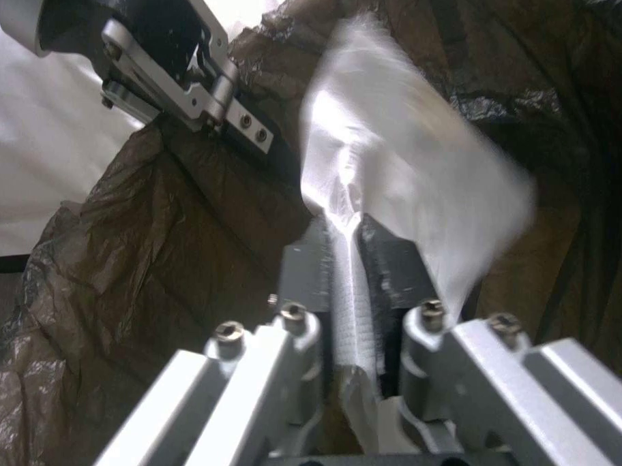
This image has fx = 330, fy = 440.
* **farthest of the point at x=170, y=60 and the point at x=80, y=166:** The point at x=80, y=166.
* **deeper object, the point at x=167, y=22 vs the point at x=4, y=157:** The point at x=4, y=157.
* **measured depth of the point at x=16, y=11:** 14.3 cm.
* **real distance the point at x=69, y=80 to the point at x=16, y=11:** 26.7 cm.
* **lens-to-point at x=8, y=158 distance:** 36.8 cm.
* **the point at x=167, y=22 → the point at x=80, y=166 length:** 30.0 cm.
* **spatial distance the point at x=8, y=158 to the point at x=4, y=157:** 0.3 cm.
